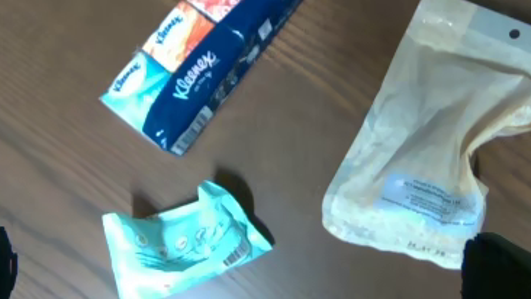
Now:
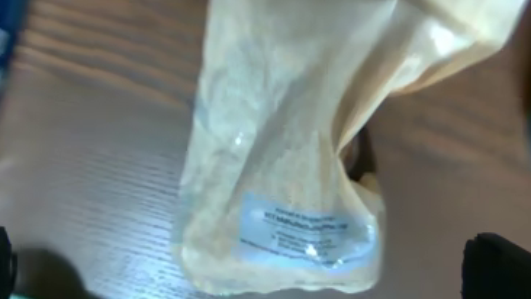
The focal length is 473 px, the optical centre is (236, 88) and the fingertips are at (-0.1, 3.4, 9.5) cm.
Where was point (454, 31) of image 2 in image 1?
out of view
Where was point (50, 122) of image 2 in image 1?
[271, 95]
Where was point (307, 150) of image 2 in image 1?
[444, 148]
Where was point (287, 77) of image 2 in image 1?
[438, 107]
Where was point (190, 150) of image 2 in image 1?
[356, 139]
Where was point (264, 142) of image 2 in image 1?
[412, 142]
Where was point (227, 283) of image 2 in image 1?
[358, 231]
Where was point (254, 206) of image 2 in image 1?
[397, 178]
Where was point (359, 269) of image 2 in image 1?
[462, 236]
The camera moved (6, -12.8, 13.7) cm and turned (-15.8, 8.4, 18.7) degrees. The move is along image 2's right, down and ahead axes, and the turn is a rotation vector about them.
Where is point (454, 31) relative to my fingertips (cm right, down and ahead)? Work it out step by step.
In image 1: out of view, so can't triangulate
Depth ≈ 22.0 cm
Right of the camera = (x − centre x) × depth / focal length = (454 − 236) × 22.0 / 473 = 10.1 cm
Down from the camera = (y − centre y) × depth / focal length = (31 − 88) × 22.0 / 473 = -2.7 cm
Offset = (right, down, depth) − fingertips = (10.1, -2.7, 22.0) − (-0.1, 3.4, 9.5) = (10.2, -6.1, 12.5) cm
Is that point where the fingertips would close? no
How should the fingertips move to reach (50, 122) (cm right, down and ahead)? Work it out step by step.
In image 1: (271, 95)
Lens distortion: small
Without the rotation = (271, 95) rotated by (15.8, -8.4, -18.7) degrees = (181, -37)
Disparity in y = -37 − 122 = -159 px
Pixels from centre = -37 − 88 = -125 px
Depth = (focal length × move down − pixels from centre × move ahead) / disparity = (473 × (-12.8) − (-125) × 13.7) / (-159) = (-6054.4 − (-1712.5)) / (-159) = -4341.9 / (-159) = 27.3 cm
Right of the camera = (x − centre x) × depth / focal length = (50 − 236) × 27.3 / 473 = -10.7 cm
Down from the camera = (y − centre y) × depth / focal length = (122 − 88) × 27.3 / 473 = 2.0 cm
Offset = (right, down, depth) − fingertips = (-10.7, 2.0, 27.3) − (-0.1, 3.4, 9.5) = (-10.6, -1.4, 17.8) cm
Is that point where the fingertips would close? no
